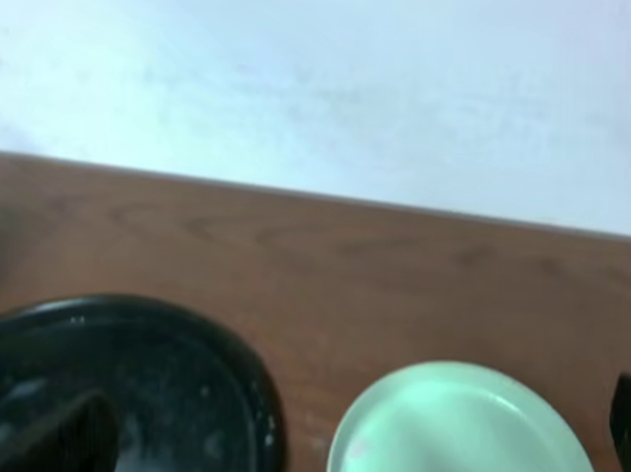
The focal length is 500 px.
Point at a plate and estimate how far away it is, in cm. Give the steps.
Pixel: (454, 437)
Edge pixels: (333, 440), (577, 440)
Span in the image = 577 - 333 = 244 px
Actual span ≈ 17.7 cm
Depth = focal length × actual span / span in the image = 500 × 17.7 / 244 = 36.3 cm
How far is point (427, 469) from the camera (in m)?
0.371
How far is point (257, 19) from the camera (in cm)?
55.6
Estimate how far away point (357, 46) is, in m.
0.553
